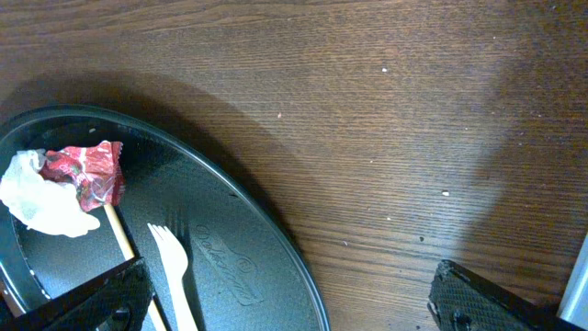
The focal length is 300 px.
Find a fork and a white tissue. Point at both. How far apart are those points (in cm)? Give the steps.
Fork: at (175, 257), depth ≈ 25.3 cm
White tissue: at (39, 200), depth ≈ 24.0 cm
Gap in the image plane ≈ 11.7 cm
Depth gap = 25.3 − 24.0 = 1.3 cm
Distance = √(gap in the image plane² + depth gap²) = √(11.7² + 1.3²) = 11.8 cm
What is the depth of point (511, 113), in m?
0.149
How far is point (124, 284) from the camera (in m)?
0.080
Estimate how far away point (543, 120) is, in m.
0.146
